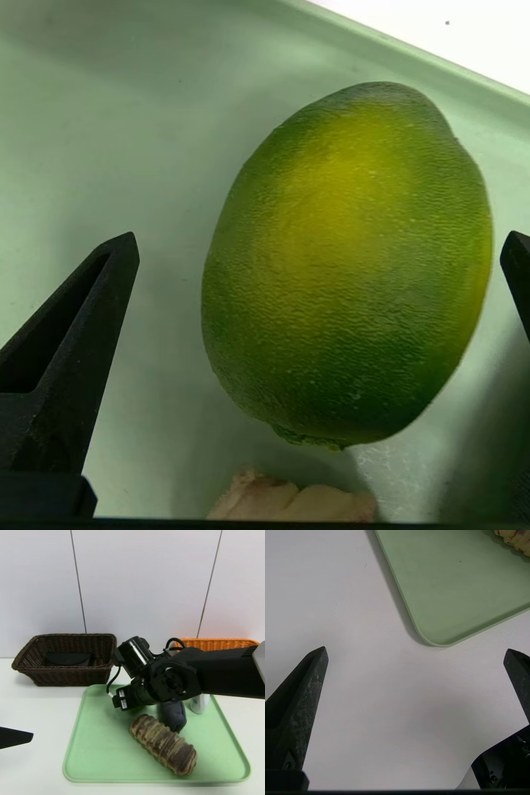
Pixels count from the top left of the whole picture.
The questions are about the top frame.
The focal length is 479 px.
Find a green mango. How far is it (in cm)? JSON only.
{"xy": [346, 265], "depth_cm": 8.9}
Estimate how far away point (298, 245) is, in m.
0.09
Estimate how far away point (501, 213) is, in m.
0.15
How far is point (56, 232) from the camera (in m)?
0.15
